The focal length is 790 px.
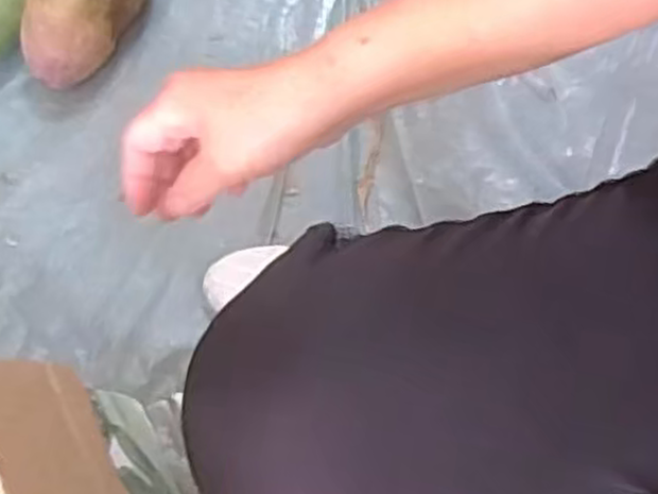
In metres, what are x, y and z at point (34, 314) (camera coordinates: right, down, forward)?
(-0.259, 0.059, 0.730)

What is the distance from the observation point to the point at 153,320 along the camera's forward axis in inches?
28.32

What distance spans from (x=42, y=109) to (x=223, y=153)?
1.489ft

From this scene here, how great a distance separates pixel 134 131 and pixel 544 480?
264 millimetres

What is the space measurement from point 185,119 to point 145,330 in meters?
0.35

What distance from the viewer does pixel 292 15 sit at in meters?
0.78

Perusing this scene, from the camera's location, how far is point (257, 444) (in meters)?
0.26

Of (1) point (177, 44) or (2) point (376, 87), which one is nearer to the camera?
(2) point (376, 87)

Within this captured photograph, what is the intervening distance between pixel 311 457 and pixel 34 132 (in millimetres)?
606

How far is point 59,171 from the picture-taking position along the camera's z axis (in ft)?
2.49

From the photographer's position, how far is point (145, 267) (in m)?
0.73

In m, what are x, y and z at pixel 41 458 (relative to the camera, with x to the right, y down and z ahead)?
(-0.121, 0.089, 0.351)

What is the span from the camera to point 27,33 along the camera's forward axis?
28.52 inches

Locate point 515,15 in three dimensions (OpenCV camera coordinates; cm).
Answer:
(8.3, -10.3, 34.6)

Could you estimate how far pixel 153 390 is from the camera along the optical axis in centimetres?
70.3

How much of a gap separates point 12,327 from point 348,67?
0.49m

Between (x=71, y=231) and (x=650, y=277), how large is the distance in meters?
0.56

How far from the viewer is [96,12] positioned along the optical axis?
2.386 ft

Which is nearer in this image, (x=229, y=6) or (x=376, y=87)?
(x=376, y=87)

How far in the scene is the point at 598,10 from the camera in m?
0.34
